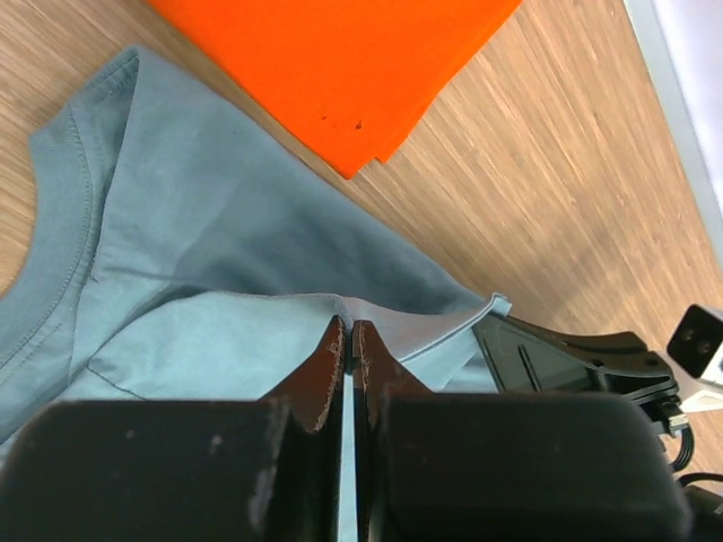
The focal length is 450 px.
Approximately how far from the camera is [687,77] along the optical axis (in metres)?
0.35

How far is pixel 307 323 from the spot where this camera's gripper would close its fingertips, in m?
0.12

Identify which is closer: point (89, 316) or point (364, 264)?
point (89, 316)

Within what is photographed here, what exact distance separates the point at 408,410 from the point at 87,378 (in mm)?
258

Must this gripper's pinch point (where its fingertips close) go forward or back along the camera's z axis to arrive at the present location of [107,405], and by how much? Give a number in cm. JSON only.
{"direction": "back", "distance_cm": 11.6}

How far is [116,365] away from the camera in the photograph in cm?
24.1

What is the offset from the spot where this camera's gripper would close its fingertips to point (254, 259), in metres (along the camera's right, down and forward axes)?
(-0.059, -0.027, 0.108)

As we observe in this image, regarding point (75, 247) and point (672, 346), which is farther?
point (672, 346)

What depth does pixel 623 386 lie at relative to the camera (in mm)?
271

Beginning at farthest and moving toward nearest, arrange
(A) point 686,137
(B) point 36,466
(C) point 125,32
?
(A) point 686,137, (C) point 125,32, (B) point 36,466

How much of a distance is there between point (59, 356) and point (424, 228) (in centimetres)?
22.8

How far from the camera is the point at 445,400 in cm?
3.4

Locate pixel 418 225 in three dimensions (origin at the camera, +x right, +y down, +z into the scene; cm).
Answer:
(3.8, -3.2, 29.9)

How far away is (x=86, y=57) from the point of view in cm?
19.4

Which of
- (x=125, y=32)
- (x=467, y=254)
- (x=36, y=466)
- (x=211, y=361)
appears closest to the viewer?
(x=36, y=466)

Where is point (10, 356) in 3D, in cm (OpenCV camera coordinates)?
(-18.1, 4.3, 22.6)

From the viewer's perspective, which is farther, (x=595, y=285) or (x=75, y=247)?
(x=595, y=285)

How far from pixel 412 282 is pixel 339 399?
9.06 inches

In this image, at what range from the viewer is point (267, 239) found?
0.26m

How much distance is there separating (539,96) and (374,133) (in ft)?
0.43

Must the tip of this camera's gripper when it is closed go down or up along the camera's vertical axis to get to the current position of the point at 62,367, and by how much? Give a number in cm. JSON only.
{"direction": "down", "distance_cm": 3.3}

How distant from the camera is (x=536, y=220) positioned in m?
0.34

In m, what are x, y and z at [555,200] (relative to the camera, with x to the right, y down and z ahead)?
(0.148, -0.056, 0.339)

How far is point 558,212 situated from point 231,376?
27.0 centimetres

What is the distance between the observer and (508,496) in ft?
0.10

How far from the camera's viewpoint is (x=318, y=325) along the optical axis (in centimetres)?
26.9

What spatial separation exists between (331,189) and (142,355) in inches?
5.57
